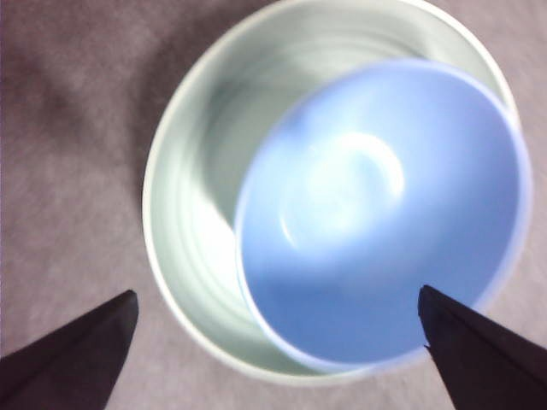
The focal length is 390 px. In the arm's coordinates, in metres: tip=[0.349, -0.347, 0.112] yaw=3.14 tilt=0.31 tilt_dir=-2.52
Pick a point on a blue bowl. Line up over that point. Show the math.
Blue bowl: at (388, 188)
Going straight down, the gripper lands at: (252, 252)
Gap right in the image ≈ 0.083 m
Gap up in the image ≈ 0.022 m
Image right, in the arm's axes = (cos(yaw), sin(yaw)) = (cos(3.14), sin(3.14)) = (-1.000, 0.002)
Image up, in the arm's axes = (-sin(yaw), cos(yaw)) = (-0.002, -1.000)
Move = gap right * image right + gap up * image up = 0.083 * (-1.000, 0.002) + 0.022 * (-0.002, -1.000) = (-0.083, -0.022) m
New position = tip + move = (0.349, -0.347) + (-0.083, -0.022) = (0.266, -0.369) m
Length of the move = sqrt((-0.083)^2 + (-0.022)^2) = 0.086 m
Lined up already (within 0.02 m)? 0.086 >= 0.02, so no
